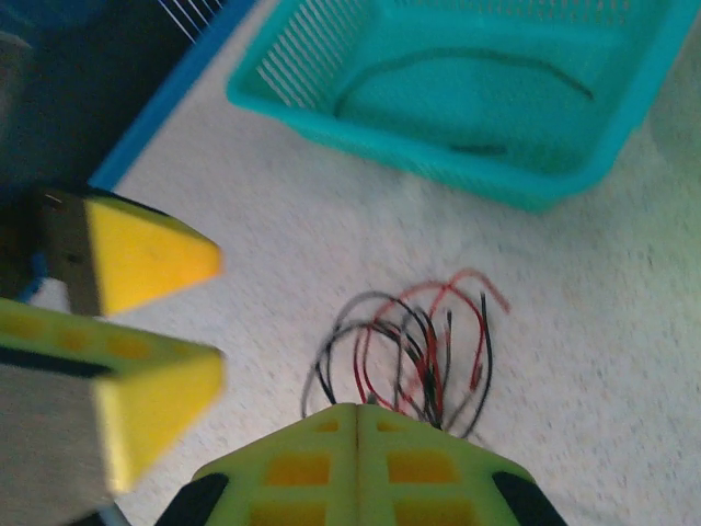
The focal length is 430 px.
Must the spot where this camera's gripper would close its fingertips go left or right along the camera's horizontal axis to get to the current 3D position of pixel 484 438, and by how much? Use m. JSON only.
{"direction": "right", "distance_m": 0.098}

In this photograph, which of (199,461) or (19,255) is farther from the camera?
(199,461)

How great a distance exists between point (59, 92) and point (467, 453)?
0.695 metres

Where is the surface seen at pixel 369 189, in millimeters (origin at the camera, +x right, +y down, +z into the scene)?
(18, -80, 441)

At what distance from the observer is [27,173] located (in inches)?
22.79

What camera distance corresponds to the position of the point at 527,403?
319 millimetres

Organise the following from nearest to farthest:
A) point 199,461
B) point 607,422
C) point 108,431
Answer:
point 108,431
point 607,422
point 199,461

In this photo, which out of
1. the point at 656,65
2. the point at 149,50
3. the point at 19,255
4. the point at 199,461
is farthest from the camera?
the point at 149,50

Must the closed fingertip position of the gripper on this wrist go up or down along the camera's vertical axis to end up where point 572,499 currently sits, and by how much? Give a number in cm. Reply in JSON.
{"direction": "down", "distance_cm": 12.3}

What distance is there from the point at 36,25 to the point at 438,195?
1.742 ft

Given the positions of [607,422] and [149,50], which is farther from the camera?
[149,50]

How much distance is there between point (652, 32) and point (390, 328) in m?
0.295

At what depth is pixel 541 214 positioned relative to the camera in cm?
36.7

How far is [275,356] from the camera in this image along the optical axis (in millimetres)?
410

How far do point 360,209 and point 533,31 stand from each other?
25.3 centimetres

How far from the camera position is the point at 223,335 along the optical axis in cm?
44.0

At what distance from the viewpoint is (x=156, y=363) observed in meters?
0.108

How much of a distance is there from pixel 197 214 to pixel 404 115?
0.884 ft

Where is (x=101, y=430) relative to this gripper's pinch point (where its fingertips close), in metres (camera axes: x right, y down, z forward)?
(-0.057, 0.002, 0.002)

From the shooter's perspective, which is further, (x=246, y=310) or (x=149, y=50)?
(x=149, y=50)

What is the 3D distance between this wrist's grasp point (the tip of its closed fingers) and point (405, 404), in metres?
0.271

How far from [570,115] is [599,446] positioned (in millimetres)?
279

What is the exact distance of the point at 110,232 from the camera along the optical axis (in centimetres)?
19.3

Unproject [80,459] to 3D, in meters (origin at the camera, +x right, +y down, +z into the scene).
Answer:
(-0.061, 0.043, 0.095)

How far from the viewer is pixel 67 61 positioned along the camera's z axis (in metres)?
0.558

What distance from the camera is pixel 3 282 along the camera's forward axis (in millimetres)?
158

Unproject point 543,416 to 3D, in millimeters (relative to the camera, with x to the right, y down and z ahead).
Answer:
(140, 109, 311)
